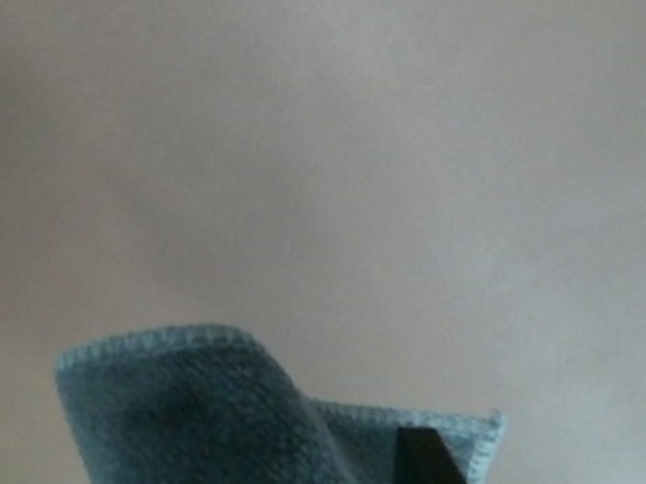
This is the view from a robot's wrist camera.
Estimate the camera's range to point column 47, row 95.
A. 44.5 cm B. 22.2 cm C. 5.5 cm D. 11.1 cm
A
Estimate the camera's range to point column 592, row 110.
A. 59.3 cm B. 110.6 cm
A
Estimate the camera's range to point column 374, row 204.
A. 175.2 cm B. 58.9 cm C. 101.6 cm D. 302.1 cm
B
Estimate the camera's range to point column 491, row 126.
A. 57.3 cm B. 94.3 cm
A
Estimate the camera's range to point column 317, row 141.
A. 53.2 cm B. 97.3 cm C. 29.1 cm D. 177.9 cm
A
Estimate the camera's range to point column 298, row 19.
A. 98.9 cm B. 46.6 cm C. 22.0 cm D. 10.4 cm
B
